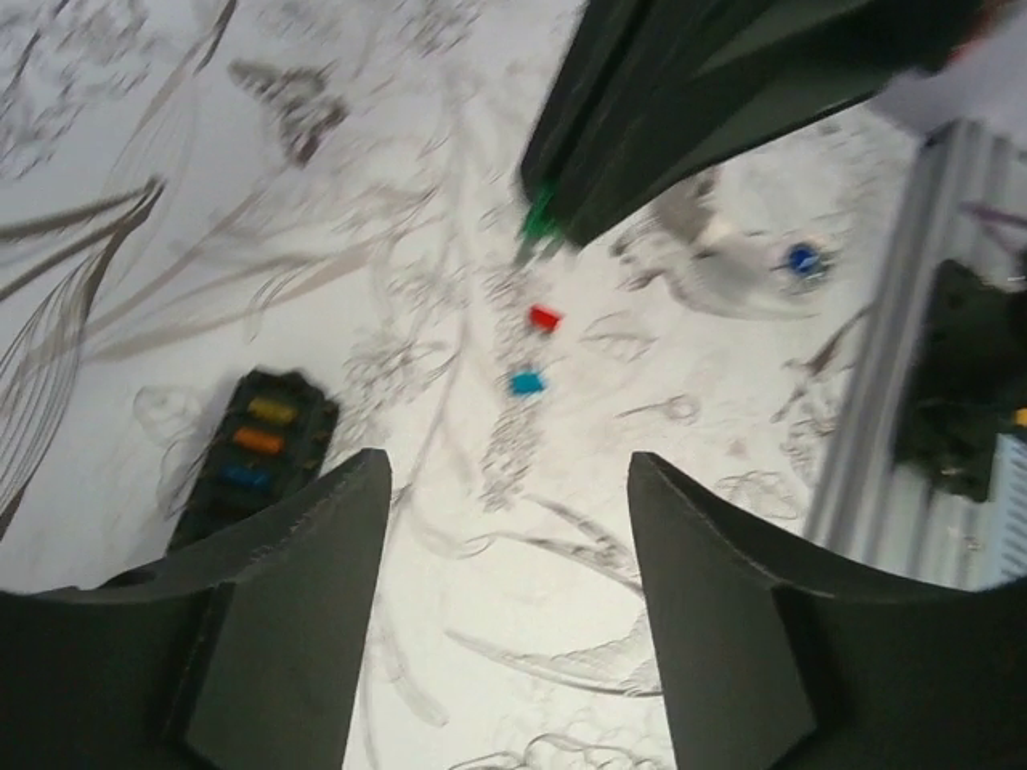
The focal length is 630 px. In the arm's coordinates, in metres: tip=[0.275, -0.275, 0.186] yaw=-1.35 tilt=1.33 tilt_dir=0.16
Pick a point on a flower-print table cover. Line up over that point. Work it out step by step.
Flower-print table cover: at (251, 183)
Spot straight below the gripper: (413, 575)
Error right in the picture ≈ -0.111 m
Error up in the picture ≈ 0.218 m
Picture right, in the arm's axes = (cos(yaw), sin(yaw)) = (cos(-1.35), sin(-1.35)) = (0.219, -0.976)
Picture up, in the arm's axes = (-sin(yaw), cos(yaw)) = (0.976, 0.219)
Move = error right × picture right + error up × picture up = -0.111 × (0.219, -0.976) + 0.218 × (0.976, 0.219) = (0.188, 0.156) m
New position = tip + move = (0.275, -0.275) + (0.188, 0.156) = (0.463, -0.119) m
Distance to move = √(0.188² + 0.156²) = 0.244 m
Lined up before moving (within 0.02 m)? 0.244 ≥ 0.02, so no
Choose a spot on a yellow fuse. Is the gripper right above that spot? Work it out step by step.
Yellow fuse: at (276, 413)
Spot straight below the gripper: (413, 575)
Error right in the picture ≈ -0.069 m
Error up in the picture ≈ 0.063 m
Picture right, in the arm's axes = (cos(yaw), sin(yaw)) = (cos(-1.35), sin(-1.35)) = (0.219, -0.976)
Picture up, in the arm's axes = (-sin(yaw), cos(yaw)) = (0.976, 0.219)
Move = error right × picture right + error up × picture up = -0.069 × (0.219, -0.976) + 0.063 × (0.976, 0.219) = (0.046, 0.081) m
New position = tip + move = (0.275, -0.275) + (0.046, 0.081) = (0.321, -0.194) m
Distance to move = √(0.046² + 0.081²) = 0.093 m
Lined up (within 0.02 m)? 0.093 ≥ 0.02, so no
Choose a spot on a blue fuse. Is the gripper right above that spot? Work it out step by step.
Blue fuse: at (244, 477)
Spot straight below the gripper: (413, 575)
Error right in the picture ≈ -0.078 m
Error up in the picture ≈ 0.032 m
Picture right, in the arm's axes = (cos(yaw), sin(yaw)) = (cos(-1.35), sin(-1.35)) = (0.219, -0.976)
Picture up, in the arm's axes = (-sin(yaw), cos(yaw)) = (0.976, 0.219)
Move = error right × picture right + error up × picture up = -0.078 × (0.219, -0.976) + 0.032 × (0.976, 0.219) = (0.014, 0.083) m
New position = tip + move = (0.275, -0.275) + (0.014, 0.083) = (0.289, -0.192) m
Distance to move = √(0.014² + 0.083²) = 0.084 m
Lined up (within 0.02 m)? 0.084 ≥ 0.02, so no
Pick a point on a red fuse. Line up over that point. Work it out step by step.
Red fuse: at (543, 320)
Spot straight below the gripper: (413, 575)
Error right in the picture ≈ 0.068 m
Error up in the picture ≈ 0.151 m
Picture right, in the arm's axes = (cos(yaw), sin(yaw)) = (cos(-1.35), sin(-1.35)) = (0.219, -0.976)
Picture up, in the arm's axes = (-sin(yaw), cos(yaw)) = (0.976, 0.219)
Move = error right × picture right + error up × picture up = 0.068 × (0.219, -0.976) + 0.151 × (0.976, 0.219) = (0.162, -0.033) m
New position = tip + move = (0.275, -0.275) + (0.162, -0.033) = (0.437, -0.308) m
Distance to move = √(0.162² + (-0.033)²) = 0.165 m
Lined up before moving (within 0.02 m)? 0.165 ≥ 0.02, so no
